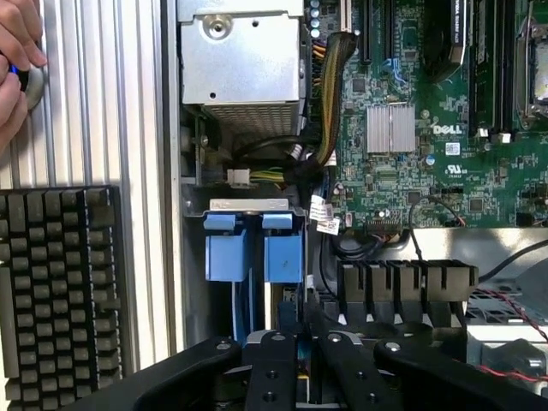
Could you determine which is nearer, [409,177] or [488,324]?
[488,324]

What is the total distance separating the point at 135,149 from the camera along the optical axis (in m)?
0.357

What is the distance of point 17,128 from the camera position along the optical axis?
331 mm

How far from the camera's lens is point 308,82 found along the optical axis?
0.287m

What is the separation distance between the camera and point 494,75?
284mm

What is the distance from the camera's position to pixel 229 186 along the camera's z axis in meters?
0.257

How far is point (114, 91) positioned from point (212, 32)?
226mm

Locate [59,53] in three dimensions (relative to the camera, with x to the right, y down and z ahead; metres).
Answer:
(-0.228, -0.166, 0.356)

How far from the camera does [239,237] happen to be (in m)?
0.193

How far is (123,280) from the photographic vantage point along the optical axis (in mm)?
351

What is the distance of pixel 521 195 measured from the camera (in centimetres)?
31.5

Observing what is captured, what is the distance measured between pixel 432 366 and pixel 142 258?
33.0 centimetres

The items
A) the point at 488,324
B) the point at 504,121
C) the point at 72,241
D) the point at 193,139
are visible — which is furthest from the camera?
the point at 72,241

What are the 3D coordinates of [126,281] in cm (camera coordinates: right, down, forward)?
(-15.9, 7.8, 36.2)

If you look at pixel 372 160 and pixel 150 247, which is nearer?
pixel 372 160

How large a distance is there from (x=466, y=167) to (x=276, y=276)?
9.18 inches

